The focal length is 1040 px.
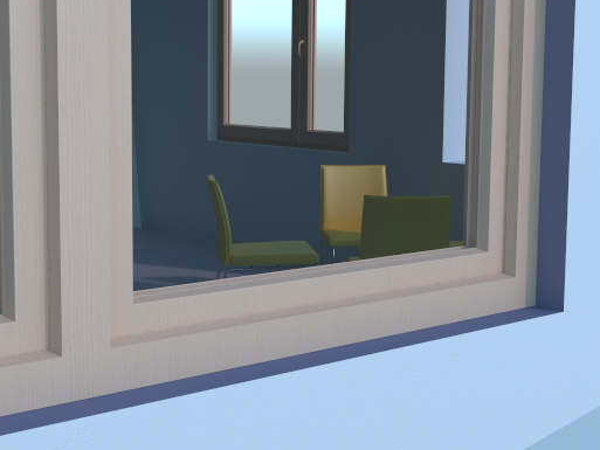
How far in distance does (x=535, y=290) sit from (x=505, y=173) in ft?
0.78

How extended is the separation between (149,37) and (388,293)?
630cm

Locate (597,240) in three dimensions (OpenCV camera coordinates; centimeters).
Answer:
(57, 3, 196)

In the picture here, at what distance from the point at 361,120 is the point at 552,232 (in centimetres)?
410

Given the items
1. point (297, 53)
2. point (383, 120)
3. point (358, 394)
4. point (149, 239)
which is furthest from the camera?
point (149, 239)

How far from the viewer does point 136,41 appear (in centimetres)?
788

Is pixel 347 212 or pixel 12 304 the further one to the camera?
pixel 347 212

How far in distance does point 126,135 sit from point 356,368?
1.66 feet

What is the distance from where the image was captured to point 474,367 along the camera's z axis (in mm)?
1776

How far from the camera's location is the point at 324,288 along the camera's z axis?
1.66 m

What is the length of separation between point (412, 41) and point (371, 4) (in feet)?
1.31

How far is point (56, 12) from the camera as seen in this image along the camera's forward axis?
130 centimetres

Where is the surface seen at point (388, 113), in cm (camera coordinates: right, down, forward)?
(50, -62, 580)

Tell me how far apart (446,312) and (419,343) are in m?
0.15

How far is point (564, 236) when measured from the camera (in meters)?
1.91

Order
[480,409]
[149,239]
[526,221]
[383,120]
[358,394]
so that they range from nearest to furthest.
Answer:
[358,394]
[480,409]
[526,221]
[383,120]
[149,239]

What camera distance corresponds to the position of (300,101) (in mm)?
6493

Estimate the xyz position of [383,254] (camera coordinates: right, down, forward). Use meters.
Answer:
(0.33, 0.11, 4.08)

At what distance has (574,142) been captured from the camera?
6.19 feet

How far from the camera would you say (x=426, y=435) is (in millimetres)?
1719

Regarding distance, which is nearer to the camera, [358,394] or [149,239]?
[358,394]

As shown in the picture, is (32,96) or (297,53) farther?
(297,53)

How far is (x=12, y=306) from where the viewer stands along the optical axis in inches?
52.8
